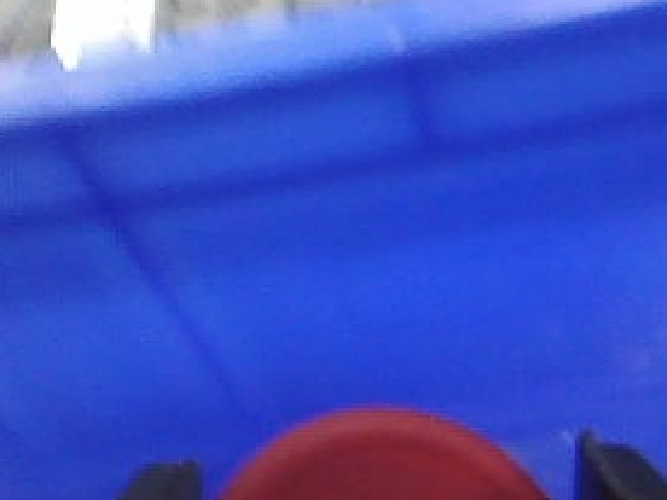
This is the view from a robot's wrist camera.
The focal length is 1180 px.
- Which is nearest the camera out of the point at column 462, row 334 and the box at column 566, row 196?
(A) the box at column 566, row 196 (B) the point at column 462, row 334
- A
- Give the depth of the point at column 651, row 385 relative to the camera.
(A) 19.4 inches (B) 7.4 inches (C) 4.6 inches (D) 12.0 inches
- D
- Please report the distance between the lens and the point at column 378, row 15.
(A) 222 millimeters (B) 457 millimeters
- A
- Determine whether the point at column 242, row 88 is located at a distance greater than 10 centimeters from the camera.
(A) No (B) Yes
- B
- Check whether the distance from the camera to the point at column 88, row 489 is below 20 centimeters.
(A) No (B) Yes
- A
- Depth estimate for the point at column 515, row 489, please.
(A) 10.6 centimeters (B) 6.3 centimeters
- A
